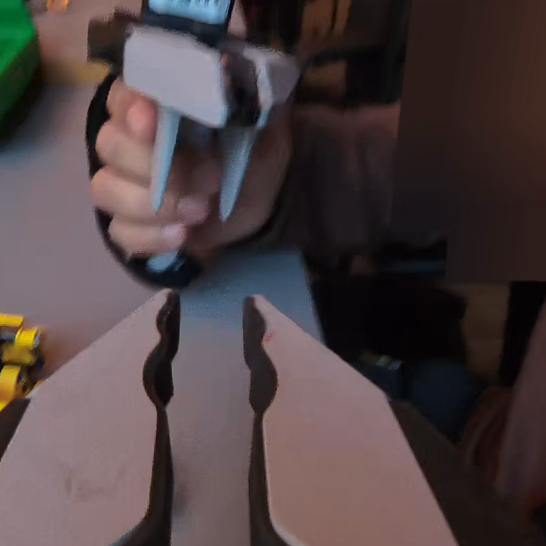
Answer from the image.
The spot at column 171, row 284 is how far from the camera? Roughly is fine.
30cm
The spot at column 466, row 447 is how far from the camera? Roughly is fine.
34cm
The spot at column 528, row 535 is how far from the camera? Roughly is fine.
7cm
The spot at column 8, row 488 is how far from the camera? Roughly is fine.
7cm
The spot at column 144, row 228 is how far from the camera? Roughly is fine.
26cm
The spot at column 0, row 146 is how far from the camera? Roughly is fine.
45cm
